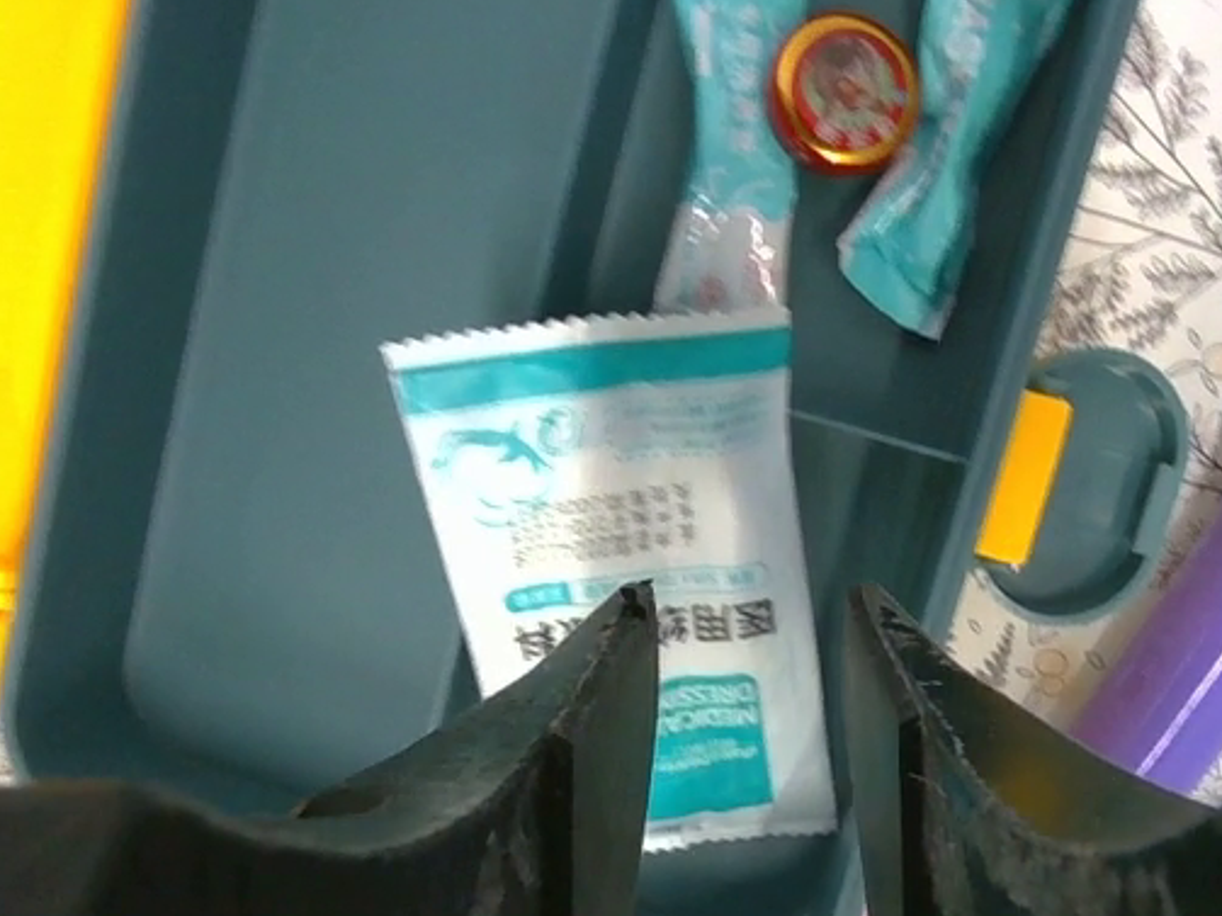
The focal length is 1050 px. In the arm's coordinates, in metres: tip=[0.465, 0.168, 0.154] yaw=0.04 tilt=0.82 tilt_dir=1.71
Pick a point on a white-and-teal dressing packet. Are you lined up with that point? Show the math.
White-and-teal dressing packet: pixel (601, 528)
Where the gripper would land if it went straight down: (772, 572)
Error right in the picture ≈ -0.028 m
Error up in the picture ≈ 0.008 m
Picture right, in the arm's axes = (cos(yaw), sin(yaw)) = (cos(0.04), sin(0.04)) = (0.999, 0.040)
Picture up, in the arm's axes = (-sin(yaw), cos(yaw)) = (-0.040, 0.999)
Move = error right · picture right + error up · picture up = -0.028 · (0.999, 0.040) + 0.008 · (-0.040, 0.999) = (-0.028, 0.007) m
Target = tip + move = (0.465, 0.168) + (-0.028, 0.007) = (0.437, 0.175) m
Length of the move = √((-0.028)² + 0.007²) = 0.029 m
Lined up (within 0.02 m)? 0.029 ≥ 0.02, so no
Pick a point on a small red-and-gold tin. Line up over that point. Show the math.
Small red-and-gold tin: pixel (849, 91)
Where the gripper would land if it went straight down: (772, 572)
Error right in the picture ≈ 0.014 m
Error up in the picture ≈ 0.080 m
Picture right, in the arm's axes = (cos(yaw), sin(yaw)) = (cos(0.04), sin(0.04)) = (0.999, 0.040)
Picture up, in the arm's axes = (-sin(yaw), cos(yaw)) = (-0.040, 0.999)
Move = error right · picture right + error up · picture up = 0.014 · (0.999, 0.040) + 0.080 · (-0.040, 0.999) = (0.011, 0.080) m
Target = tip + move = (0.465, 0.168) + (0.011, 0.080) = (0.476, 0.248) m
Length of the move = √(0.011² + 0.080²) = 0.081 m
Lined up to begin with (within 0.02 m)? 0.081 ≥ 0.02, so no
